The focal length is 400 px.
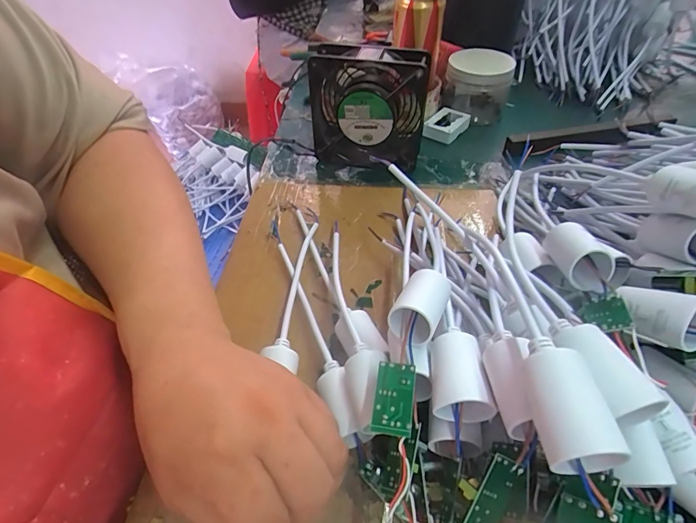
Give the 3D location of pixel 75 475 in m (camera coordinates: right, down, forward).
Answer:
(-0.142, 0.111, 0.210)

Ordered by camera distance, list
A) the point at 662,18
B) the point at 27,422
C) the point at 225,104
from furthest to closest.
the point at 225,104, the point at 662,18, the point at 27,422

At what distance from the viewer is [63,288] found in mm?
236

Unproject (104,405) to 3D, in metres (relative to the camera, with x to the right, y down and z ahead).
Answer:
(-0.142, 0.084, 0.235)

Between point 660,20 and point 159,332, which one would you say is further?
point 660,20

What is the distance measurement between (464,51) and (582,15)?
0.167 m

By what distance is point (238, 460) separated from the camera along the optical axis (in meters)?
0.178

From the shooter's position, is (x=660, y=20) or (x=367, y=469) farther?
(x=660, y=20)

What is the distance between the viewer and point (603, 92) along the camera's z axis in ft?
1.794

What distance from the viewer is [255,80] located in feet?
4.532

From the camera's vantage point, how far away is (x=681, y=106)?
560 millimetres

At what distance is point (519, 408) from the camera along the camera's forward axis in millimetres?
183

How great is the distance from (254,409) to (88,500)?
110 mm

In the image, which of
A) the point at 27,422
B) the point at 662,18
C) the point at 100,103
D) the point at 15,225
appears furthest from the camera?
the point at 662,18

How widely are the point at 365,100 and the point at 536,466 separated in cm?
35.3

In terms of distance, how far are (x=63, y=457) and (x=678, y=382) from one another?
0.322m

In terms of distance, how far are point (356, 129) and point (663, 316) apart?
332 millimetres

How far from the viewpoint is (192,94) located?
5.442ft

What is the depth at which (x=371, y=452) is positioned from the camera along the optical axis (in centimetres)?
25.5

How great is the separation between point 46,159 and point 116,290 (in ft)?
0.335

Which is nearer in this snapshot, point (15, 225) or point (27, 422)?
point (27, 422)

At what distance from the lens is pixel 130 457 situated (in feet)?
0.780

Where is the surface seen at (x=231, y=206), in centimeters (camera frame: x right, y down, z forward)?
(-26.3, -12.5, 91.3)
